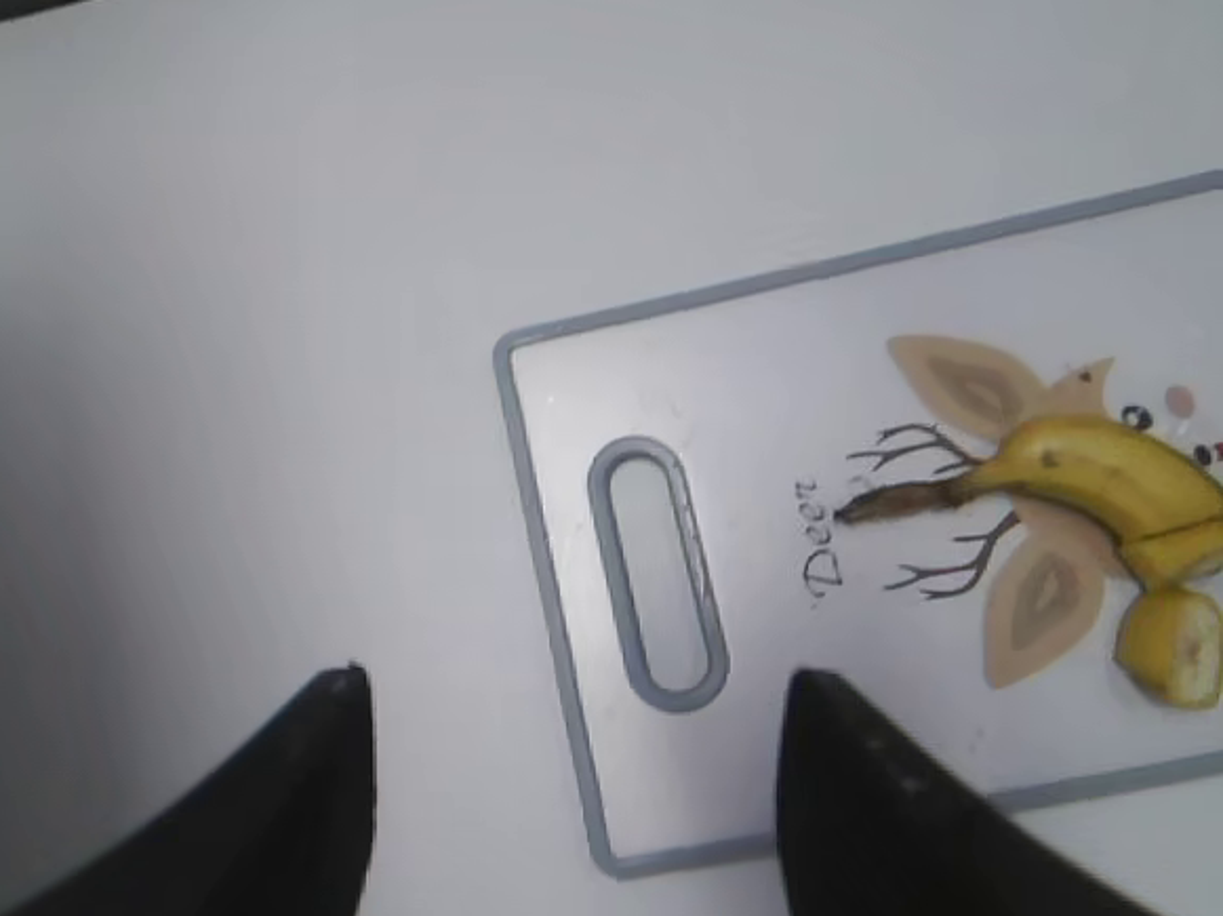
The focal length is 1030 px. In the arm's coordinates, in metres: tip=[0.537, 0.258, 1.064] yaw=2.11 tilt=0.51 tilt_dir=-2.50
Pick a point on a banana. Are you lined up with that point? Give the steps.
Banana: at (1169, 647)
Where the gripper would land: (604, 668)
Error right in the image ~ 0.200 m
Error up in the image ~ 0.012 m
Image right, in the arm's axes = (cos(yaw), sin(yaw)) = (cos(2.11), sin(2.11)) = (-0.513, 0.858)
Image up, in the arm's axes = (-sin(yaw), cos(yaw)) = (-0.858, -0.513)
Move = error right * image right + error up * image up = 0.200 * (-0.513, 0.858) + 0.012 * (-0.858, -0.513) = (-0.113, 0.165) m
Goal = tip + move = (0.537, 0.258) + (-0.113, 0.165) = (0.424, 0.423) m
Length of the move = sqrt((-0.113)**2 + 0.165**2) = 0.200 m
Lined up (within 0.02 m)? 0.200 >= 0.02, so no
